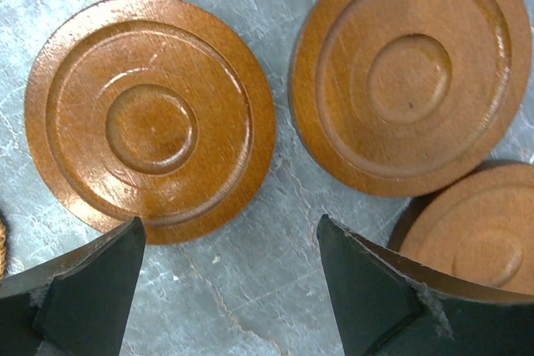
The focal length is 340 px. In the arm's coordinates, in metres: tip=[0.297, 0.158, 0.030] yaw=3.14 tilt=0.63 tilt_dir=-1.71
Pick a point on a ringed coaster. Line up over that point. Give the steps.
Ringed coaster: at (486, 236)
Going straight down, the gripper lands at: (228, 215)
Gap right in the image ≈ 0.138 m
Gap up in the image ≈ -0.017 m
Image right, in the arm's axes = (cos(yaw), sin(yaw)) = (cos(3.14), sin(3.14)) = (-1.000, 0.002)
Image up, in the arm's axes = (-sin(yaw), cos(yaw)) = (-0.002, -1.000)
Move = gap right × image right + gap up × image up = 0.138 × (-1.000, 0.002) + (-0.017) × (-0.002, -1.000) = (-0.138, 0.017) m
Target = tip + move = (0.297, 0.158) + (-0.138, 0.017) = (0.159, 0.175) m
Length of the move = √((-0.138)² + 0.017²) = 0.139 m
Lined up already (within 0.02 m)? 0.139 ≥ 0.02, so no
